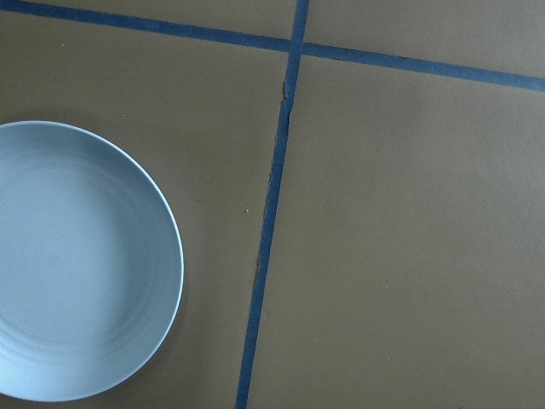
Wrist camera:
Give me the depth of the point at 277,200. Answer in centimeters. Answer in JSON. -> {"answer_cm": 33.5}
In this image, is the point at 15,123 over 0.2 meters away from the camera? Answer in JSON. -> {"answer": true}
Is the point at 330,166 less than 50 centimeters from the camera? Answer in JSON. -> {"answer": true}
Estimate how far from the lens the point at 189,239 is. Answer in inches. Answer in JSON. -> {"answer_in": 13.3}
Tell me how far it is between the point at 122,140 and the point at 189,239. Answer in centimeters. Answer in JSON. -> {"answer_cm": 10.0}
